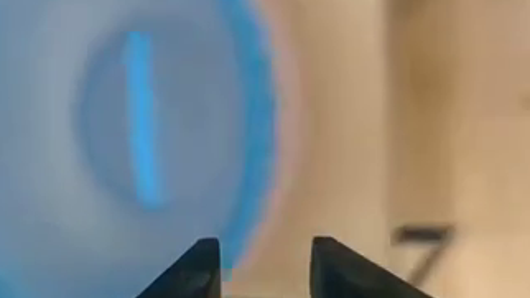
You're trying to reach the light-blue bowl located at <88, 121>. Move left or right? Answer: Looks like left.
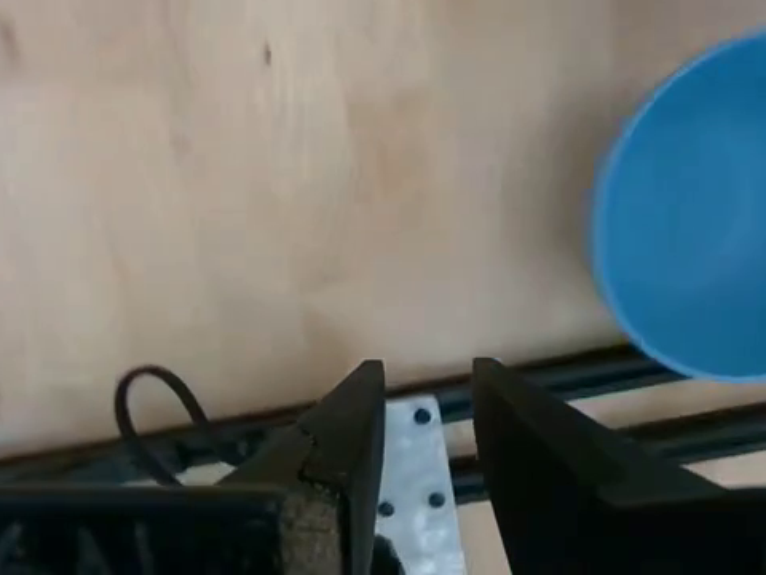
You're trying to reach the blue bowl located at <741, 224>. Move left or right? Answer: Looks like right.
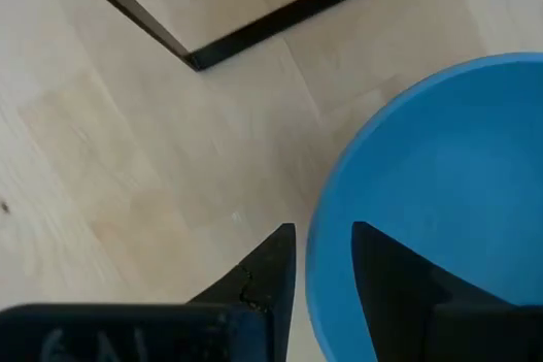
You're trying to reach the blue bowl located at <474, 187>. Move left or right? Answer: Looks like right.
